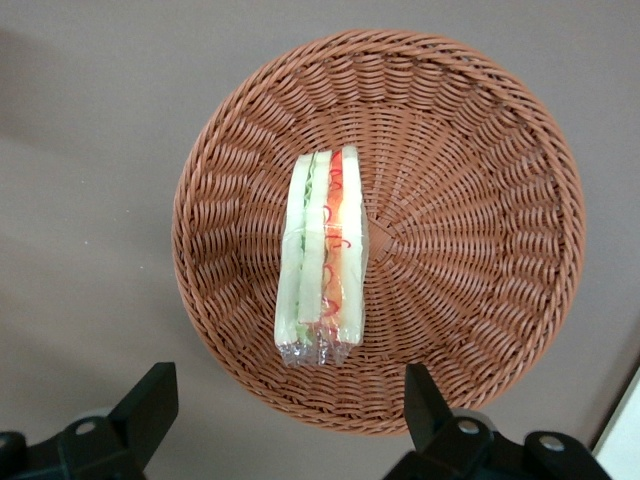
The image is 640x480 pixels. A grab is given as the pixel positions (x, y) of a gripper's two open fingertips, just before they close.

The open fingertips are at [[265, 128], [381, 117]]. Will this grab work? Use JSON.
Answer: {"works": false, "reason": "misses"}

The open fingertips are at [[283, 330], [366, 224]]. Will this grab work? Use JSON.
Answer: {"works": false, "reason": "finger_hits_object"}

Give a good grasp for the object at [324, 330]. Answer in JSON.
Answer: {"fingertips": [[261, 254], [387, 251]]}

